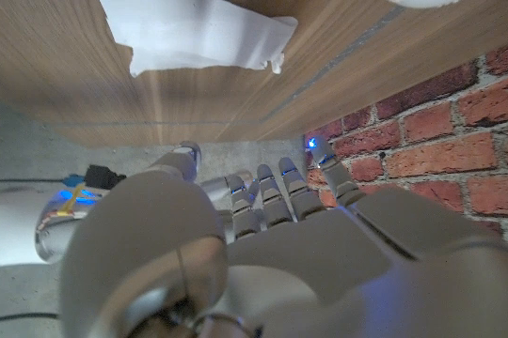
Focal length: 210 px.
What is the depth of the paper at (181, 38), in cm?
23.1
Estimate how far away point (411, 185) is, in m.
0.47
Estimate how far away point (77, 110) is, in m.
0.37
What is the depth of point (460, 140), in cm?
38.1
